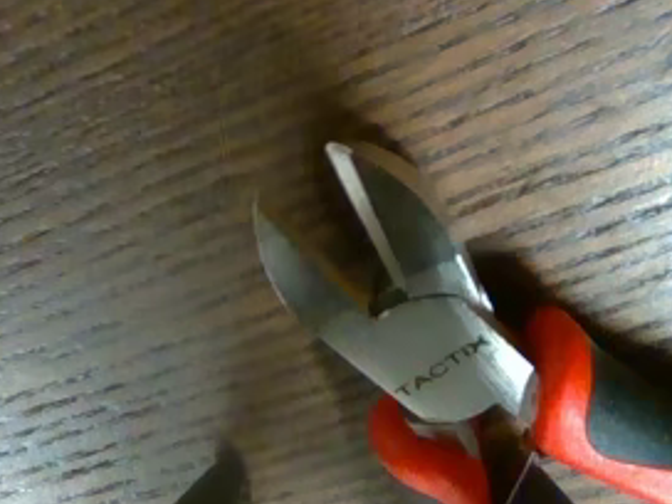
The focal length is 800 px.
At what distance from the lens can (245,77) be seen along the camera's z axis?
7.1cm

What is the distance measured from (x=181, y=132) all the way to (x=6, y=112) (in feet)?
0.052

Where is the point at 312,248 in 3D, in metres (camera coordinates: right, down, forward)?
(-0.002, 0.000, 0.080)

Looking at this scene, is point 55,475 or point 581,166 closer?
point 581,166

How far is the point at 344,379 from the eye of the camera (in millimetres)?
89

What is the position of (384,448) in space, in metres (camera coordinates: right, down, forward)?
(0.005, 0.022, 0.090)

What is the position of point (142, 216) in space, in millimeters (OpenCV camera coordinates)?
(-19, -4, 79)

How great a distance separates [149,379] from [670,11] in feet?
0.212

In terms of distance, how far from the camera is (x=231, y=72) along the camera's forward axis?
0.231 feet

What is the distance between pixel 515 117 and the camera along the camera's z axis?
0.072 meters

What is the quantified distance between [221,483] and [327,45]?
4.8 cm

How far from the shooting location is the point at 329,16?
0.067 metres

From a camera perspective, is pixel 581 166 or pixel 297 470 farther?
pixel 297 470

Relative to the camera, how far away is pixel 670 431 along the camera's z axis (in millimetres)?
85

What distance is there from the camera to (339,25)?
6.8cm

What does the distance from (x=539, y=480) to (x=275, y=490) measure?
3.2cm

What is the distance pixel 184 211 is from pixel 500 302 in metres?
0.033

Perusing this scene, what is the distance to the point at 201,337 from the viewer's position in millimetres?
87

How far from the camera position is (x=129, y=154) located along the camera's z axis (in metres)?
0.075

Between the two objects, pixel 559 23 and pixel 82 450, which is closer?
pixel 559 23
